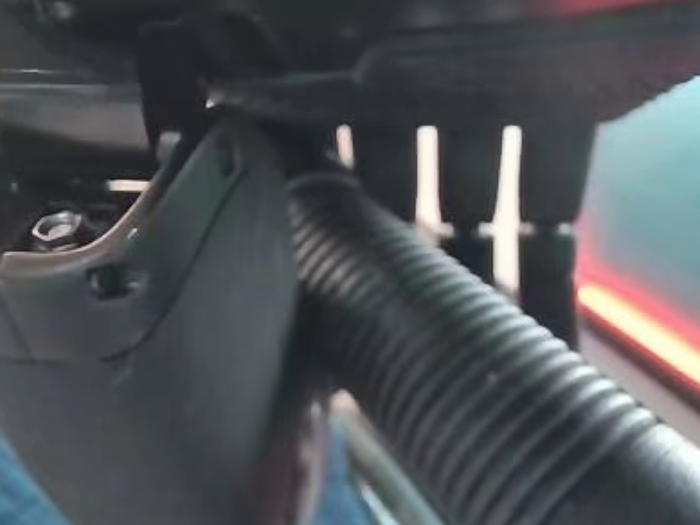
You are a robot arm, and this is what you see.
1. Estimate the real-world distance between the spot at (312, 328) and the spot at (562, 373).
1.4 inches.
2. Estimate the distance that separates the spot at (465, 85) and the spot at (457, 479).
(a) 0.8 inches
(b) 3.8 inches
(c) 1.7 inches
(c)
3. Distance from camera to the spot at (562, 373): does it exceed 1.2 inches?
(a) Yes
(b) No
(a)
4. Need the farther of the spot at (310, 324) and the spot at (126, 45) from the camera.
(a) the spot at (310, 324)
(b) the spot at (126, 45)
(a)
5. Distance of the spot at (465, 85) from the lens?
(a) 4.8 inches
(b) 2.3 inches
(b)
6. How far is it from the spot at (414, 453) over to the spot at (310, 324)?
1.0 inches.
